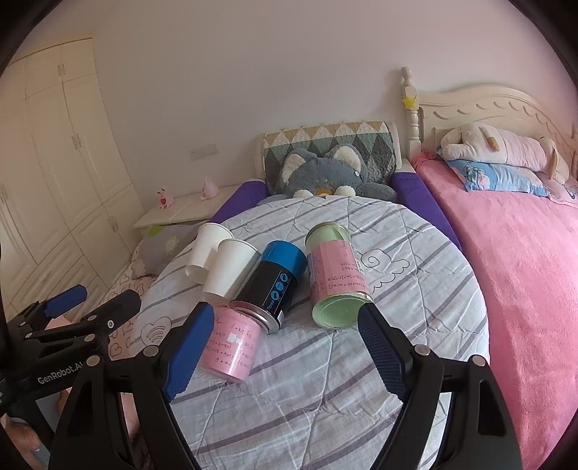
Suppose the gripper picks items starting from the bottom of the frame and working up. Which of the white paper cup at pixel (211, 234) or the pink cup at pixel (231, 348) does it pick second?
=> the white paper cup
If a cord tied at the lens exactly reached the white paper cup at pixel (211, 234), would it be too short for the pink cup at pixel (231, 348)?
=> no
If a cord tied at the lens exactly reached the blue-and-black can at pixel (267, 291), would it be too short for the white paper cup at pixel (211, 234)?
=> yes
